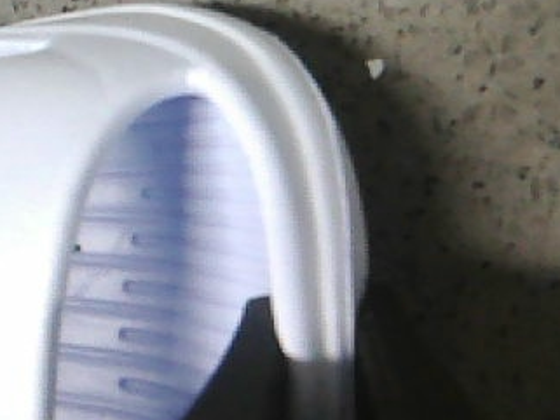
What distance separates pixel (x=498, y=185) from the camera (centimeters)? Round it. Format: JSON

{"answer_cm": 13}

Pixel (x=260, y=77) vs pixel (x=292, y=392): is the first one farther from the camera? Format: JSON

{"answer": true}

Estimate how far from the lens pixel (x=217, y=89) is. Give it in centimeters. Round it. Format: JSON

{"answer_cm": 12}

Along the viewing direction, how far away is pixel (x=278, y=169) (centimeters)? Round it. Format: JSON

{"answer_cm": 11}

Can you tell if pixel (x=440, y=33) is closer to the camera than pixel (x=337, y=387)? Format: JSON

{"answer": false}

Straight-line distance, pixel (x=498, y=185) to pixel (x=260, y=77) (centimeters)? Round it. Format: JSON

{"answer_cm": 4}

